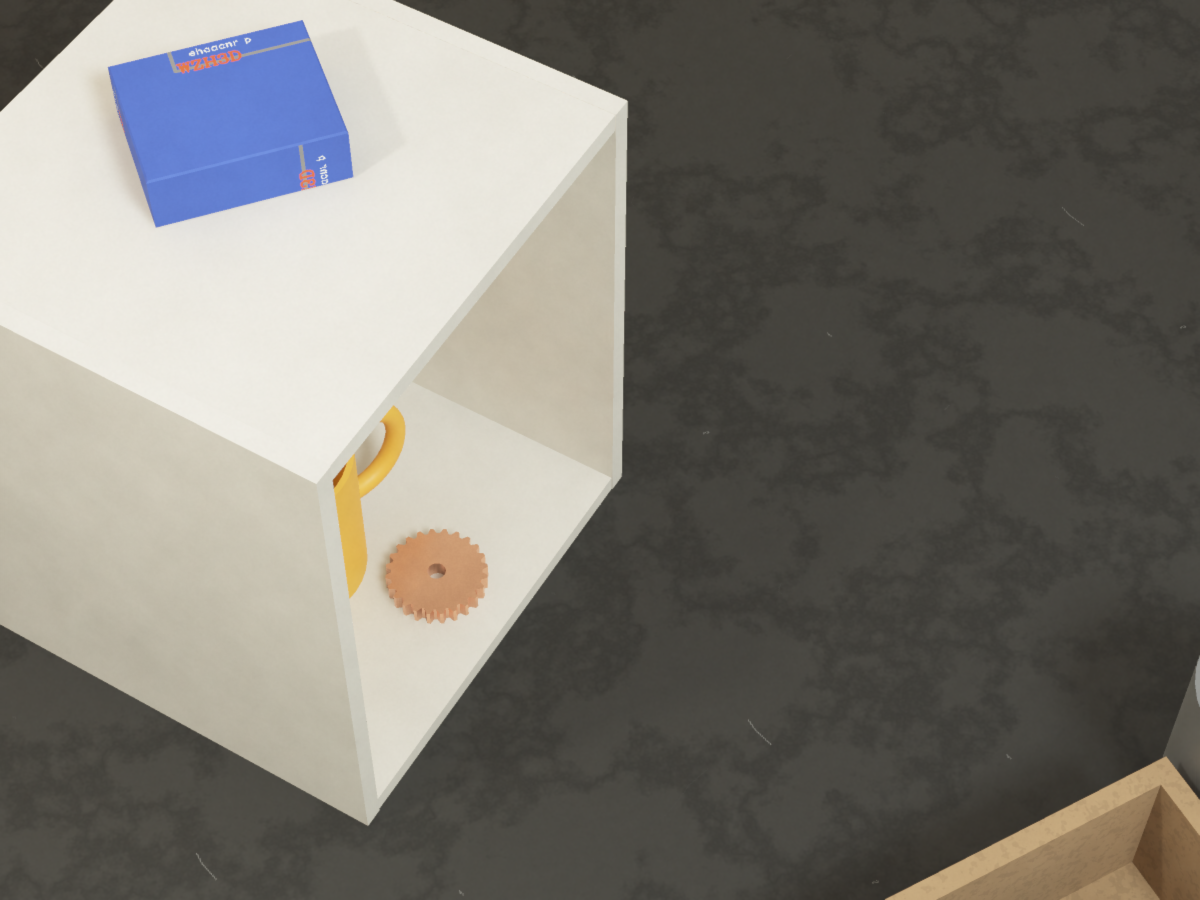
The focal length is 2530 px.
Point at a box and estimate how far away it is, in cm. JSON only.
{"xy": [231, 123], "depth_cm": 101.4}
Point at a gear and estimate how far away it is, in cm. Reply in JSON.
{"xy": [443, 590], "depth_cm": 121.3}
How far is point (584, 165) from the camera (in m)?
1.05
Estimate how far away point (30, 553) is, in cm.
113.8
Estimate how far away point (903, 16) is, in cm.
147.2
